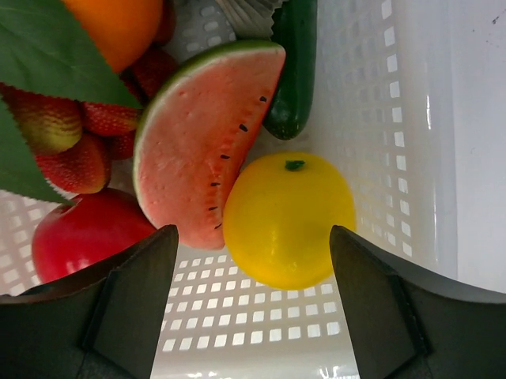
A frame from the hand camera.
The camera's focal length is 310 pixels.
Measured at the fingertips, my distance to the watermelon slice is 6 cm.
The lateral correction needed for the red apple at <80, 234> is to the left.
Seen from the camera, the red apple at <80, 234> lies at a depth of 18 cm.
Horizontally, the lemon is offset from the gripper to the right.
